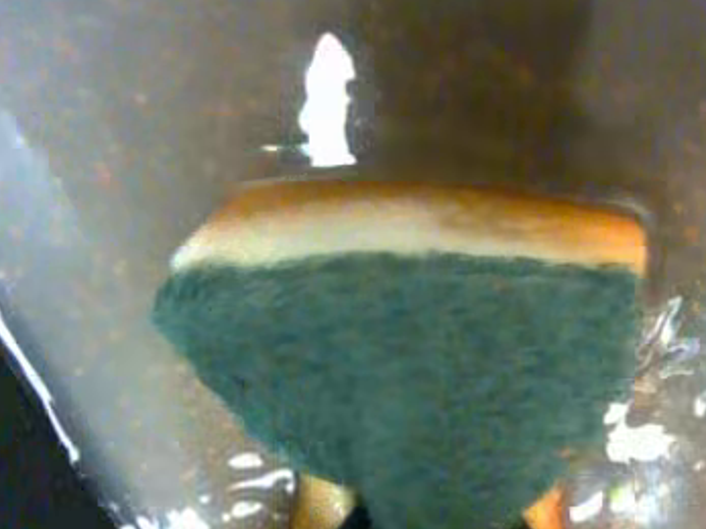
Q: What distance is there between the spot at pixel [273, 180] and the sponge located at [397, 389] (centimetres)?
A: It comes to 3.4 centimetres.
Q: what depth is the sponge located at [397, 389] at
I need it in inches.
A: Its depth is about 2.9 inches.
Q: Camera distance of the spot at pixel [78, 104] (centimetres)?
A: Its depth is about 9.5 centimetres.
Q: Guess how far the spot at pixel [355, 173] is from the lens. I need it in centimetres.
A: Roughly 8.9 centimetres from the viewpoint.
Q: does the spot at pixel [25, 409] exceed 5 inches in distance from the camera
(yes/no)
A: No.
